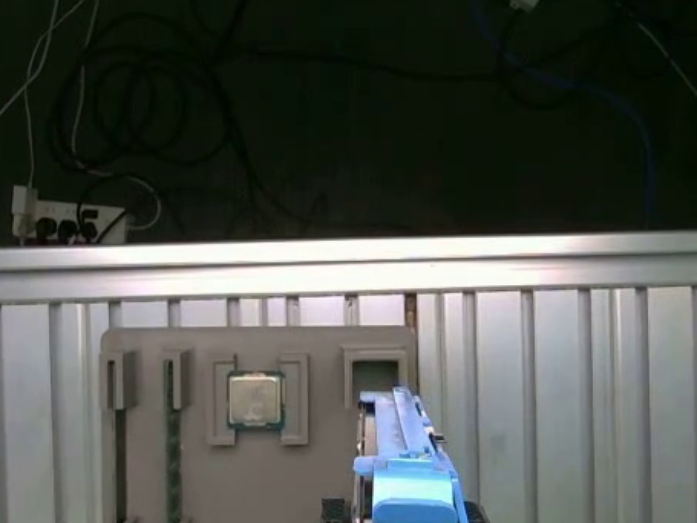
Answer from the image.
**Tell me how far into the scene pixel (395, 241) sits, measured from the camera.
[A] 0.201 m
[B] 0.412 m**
B

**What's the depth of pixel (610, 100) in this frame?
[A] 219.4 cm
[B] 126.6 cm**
B

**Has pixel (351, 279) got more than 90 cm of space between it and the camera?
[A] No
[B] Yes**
A

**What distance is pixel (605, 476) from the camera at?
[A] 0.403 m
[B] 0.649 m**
A

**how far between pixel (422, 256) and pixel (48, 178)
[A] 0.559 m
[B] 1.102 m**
B

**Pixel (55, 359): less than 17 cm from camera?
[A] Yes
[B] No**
B

